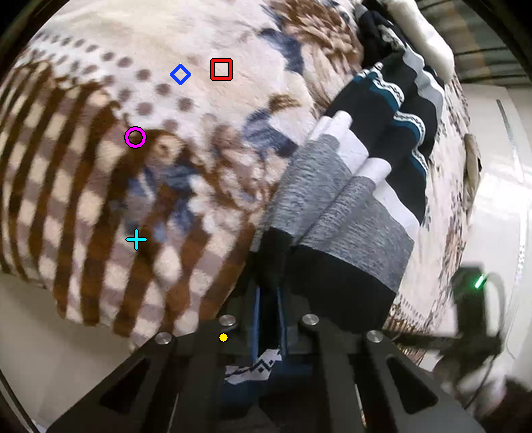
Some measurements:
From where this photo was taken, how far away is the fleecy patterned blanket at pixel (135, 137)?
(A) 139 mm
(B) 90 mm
B
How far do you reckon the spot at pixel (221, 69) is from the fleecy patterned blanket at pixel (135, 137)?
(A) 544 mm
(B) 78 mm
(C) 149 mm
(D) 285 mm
B
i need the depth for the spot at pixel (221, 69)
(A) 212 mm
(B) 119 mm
B
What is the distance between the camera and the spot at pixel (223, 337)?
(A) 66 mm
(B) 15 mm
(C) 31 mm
A
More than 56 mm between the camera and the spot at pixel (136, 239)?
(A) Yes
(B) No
A
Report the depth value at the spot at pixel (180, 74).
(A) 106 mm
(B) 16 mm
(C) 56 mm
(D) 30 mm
A
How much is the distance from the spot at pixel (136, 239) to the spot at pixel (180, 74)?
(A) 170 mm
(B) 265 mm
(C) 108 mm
C
